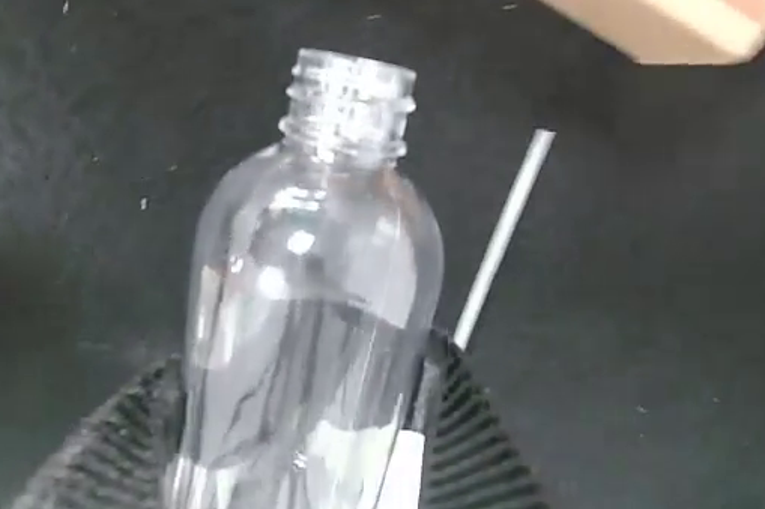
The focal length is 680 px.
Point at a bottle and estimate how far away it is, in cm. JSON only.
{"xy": [316, 271], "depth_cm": 10.7}
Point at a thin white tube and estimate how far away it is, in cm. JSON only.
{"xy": [543, 138], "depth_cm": 19.5}
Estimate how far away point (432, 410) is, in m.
0.11
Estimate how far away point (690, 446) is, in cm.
21.9
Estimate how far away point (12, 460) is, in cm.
23.8
